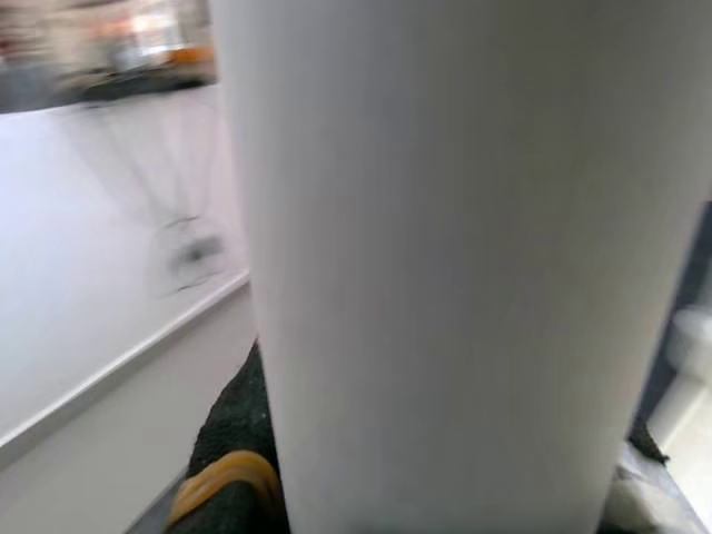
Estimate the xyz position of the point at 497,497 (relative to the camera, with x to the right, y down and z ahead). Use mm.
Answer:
(19, 33, 61)

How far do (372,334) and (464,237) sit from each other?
1.6cm

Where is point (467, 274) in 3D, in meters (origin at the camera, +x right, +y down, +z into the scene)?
(0.012, 0.002, 0.050)

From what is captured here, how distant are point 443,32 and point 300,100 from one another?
0.016 m

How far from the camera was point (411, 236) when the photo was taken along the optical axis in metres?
0.049

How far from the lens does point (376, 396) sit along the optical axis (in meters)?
0.056

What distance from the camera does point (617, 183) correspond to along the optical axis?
0.049 m

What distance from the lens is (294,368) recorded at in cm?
6.1

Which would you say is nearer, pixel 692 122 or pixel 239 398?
pixel 692 122

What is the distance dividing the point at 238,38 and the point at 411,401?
0.047 m

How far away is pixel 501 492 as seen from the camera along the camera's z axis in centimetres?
6.0

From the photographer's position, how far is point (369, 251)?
1.99 inches

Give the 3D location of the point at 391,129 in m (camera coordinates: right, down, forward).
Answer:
(0.003, -0.013, 0.048)

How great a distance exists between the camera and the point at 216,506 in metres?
0.064

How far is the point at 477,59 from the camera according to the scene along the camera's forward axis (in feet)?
0.149

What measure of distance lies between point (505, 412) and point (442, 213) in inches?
1.05

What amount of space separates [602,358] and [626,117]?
0.092 ft

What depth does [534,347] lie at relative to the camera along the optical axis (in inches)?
2.05

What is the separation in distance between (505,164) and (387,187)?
13mm

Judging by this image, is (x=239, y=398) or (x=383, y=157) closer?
(x=383, y=157)
